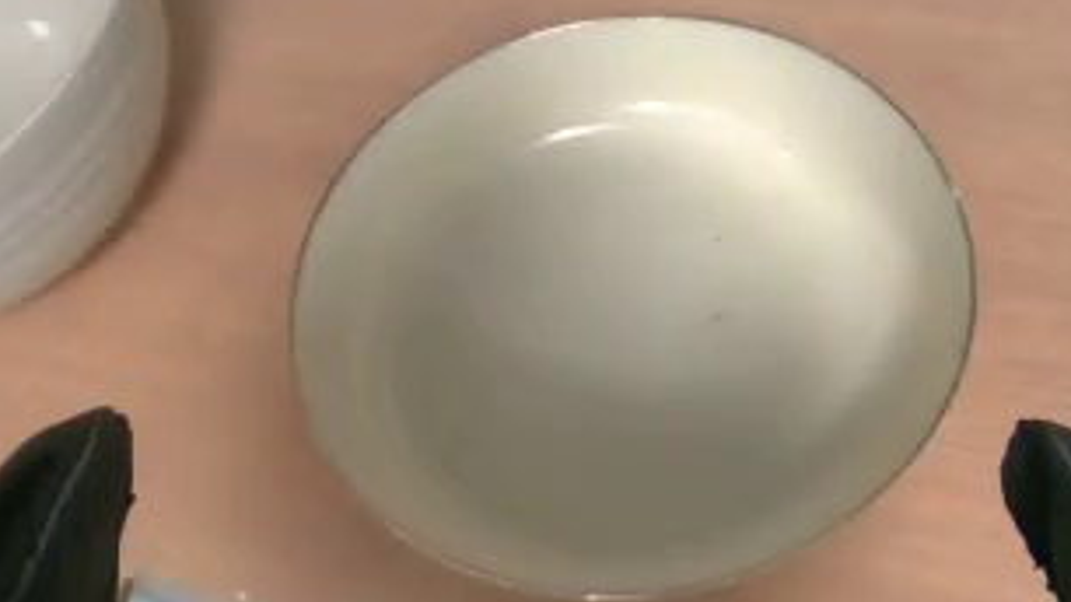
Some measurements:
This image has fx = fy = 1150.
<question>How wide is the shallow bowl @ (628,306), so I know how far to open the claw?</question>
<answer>0.154 m</answer>
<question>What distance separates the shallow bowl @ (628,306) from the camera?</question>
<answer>0.277 m</answer>
